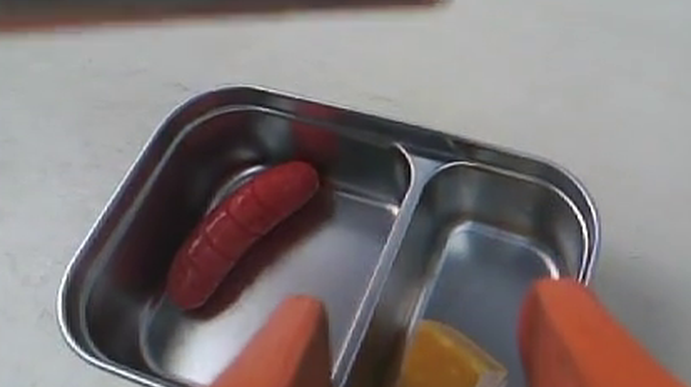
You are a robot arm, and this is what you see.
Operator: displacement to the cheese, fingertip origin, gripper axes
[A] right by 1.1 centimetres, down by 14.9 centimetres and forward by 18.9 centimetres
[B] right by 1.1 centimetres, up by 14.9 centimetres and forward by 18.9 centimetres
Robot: [A] right by 1.1 centimetres, down by 14.9 centimetres and forward by 18.9 centimetres
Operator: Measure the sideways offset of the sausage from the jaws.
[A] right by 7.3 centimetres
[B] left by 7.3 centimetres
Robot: [B] left by 7.3 centimetres
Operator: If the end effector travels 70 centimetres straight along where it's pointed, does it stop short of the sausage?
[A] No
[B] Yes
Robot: [A] No
